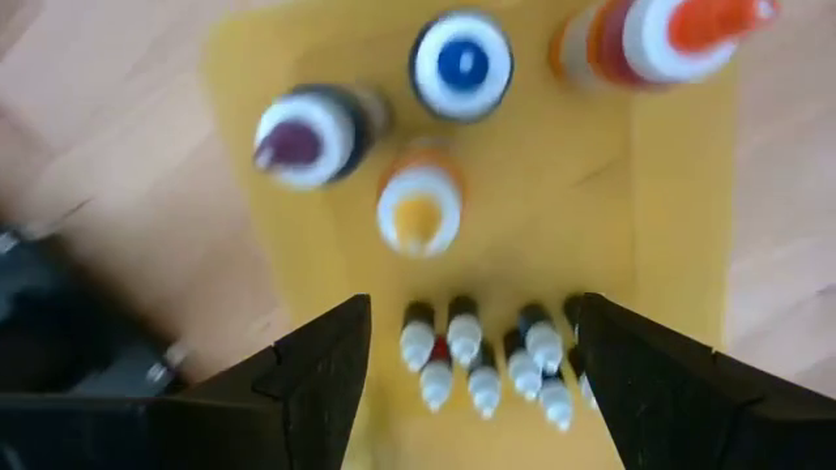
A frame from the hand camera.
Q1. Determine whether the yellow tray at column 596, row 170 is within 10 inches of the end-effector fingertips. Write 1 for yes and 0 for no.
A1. 1

